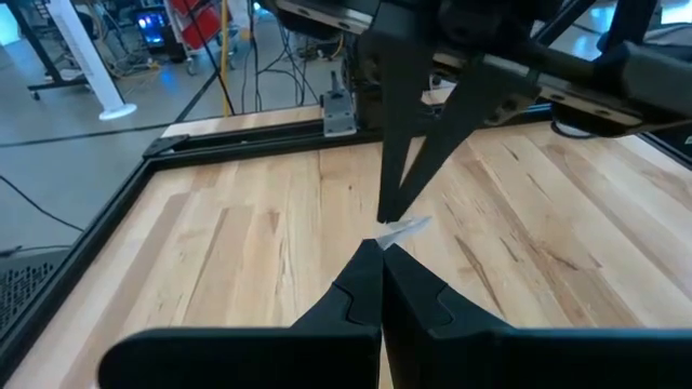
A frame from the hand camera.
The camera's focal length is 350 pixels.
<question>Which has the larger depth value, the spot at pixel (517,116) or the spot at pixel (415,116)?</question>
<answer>Probably the spot at pixel (517,116).</answer>
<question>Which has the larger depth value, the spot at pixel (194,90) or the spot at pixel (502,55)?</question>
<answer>Probably the spot at pixel (194,90).</answer>
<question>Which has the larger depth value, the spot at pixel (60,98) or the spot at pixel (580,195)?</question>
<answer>Probably the spot at pixel (60,98).</answer>
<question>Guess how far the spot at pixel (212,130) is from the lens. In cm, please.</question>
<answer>The camera is 64.6 centimetres from the spot at pixel (212,130).</answer>
